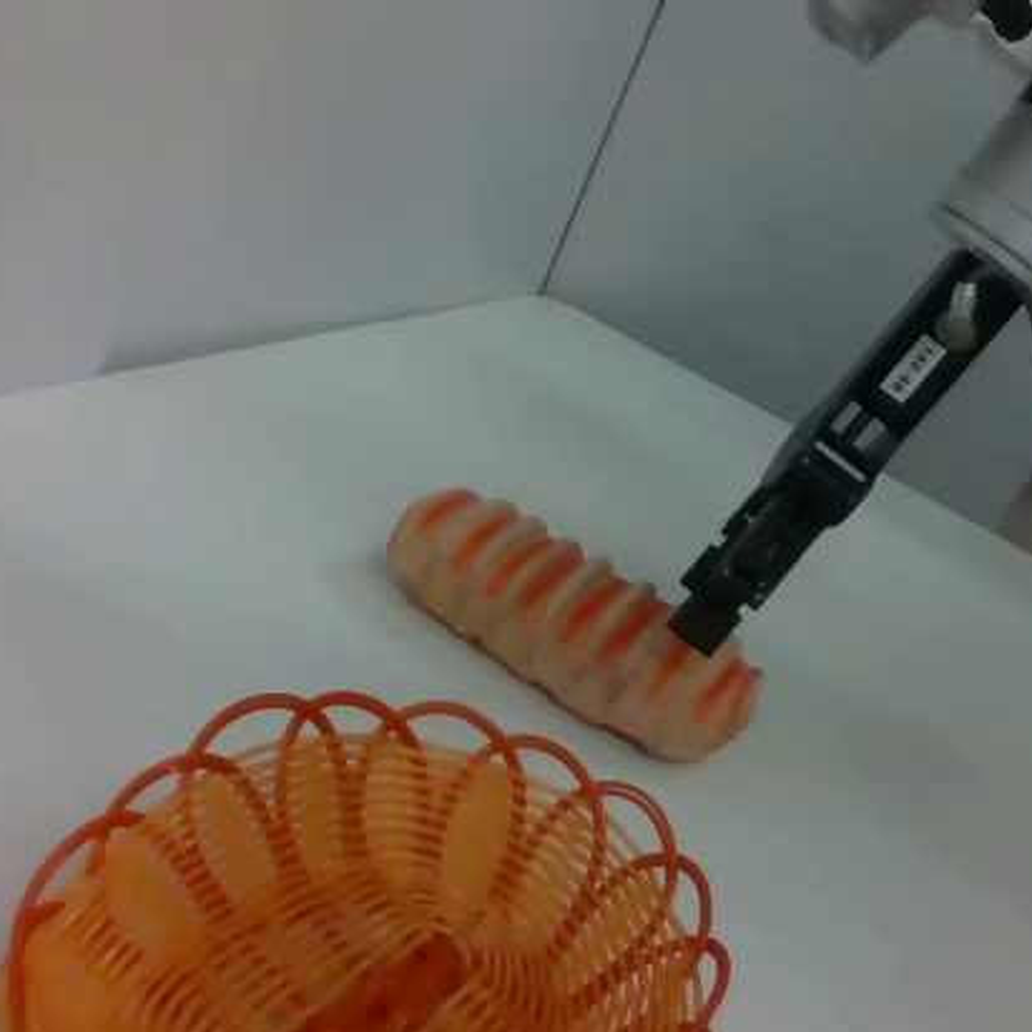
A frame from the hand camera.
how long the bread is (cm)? 14.0
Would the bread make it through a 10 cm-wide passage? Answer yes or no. Yes.
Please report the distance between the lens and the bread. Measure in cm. 51.9
